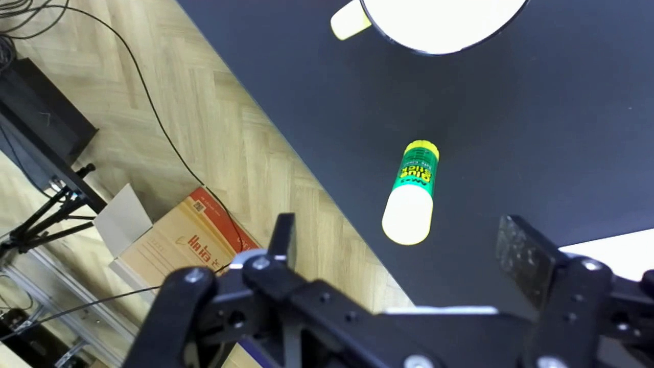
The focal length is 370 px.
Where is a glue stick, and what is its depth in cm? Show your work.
Location: (410, 205)
Endpoints: (392, 188), (432, 196)
Apparent size = √((432 − 392)² + (196 − 188)²) = 41 px
True size ≈ 2.8 cm
Depth = focal length × true size / apparent size = 370 × 2.8 / 41 = 25.3 cm
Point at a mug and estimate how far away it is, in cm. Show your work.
Location: (437, 27)
Endpoints: (331, 27), (503, 27)
Apparent size = 503 − 331 = 172 px
True size ≈ 10.1 cm
Depth = focal length × true size / apparent size = 370 × 10.1 / 172 = 21.7 cm
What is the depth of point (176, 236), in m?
1.232
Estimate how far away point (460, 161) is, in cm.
32.6
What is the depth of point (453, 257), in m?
0.376
